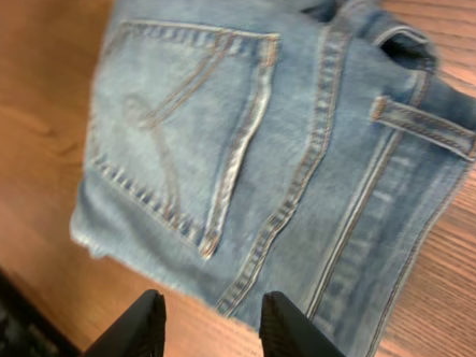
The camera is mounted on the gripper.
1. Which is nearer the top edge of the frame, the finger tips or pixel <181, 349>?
The finger tips.
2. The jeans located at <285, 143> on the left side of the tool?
No.
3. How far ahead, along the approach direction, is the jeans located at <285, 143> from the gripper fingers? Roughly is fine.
About 12 centimeters.
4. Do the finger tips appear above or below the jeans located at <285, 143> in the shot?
Below.
